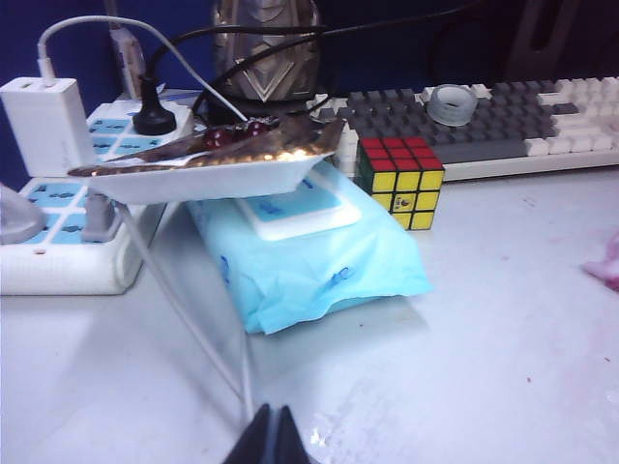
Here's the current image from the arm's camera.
Question: Along the direction of approach, how far does the power strip at pixel 58,223 lie ahead of the tips?
(1) 0.197 m (2) 0.110 m
Answer: 1

Question: What is the two-direction offset between the gripper axis and the white tray at pixel 209,170?
(1) right 0.044 m, then up 0.004 m (2) left 0.044 m, then up 0.004 m
Answer: 2

Question: gripper to the power strip at pixel 58,223: go left or go right?
(1) left (2) right
Answer: 1

Question: In this picture, how far from the camera is the white tray at pixel 209,170?
(1) 0.314 m (2) 0.472 m (3) 0.209 m (4) 0.139 m
Answer: 3

Question: So is the wipes at pixel 324,266 left of the fingers, or right of them?
(1) left (2) right
Answer: 2

Question: What's the along-axis gap between the gripper tips and the wipes at pixel 324,266?
(1) 0.553 m (2) 0.281 m (3) 0.142 m
Answer: 3

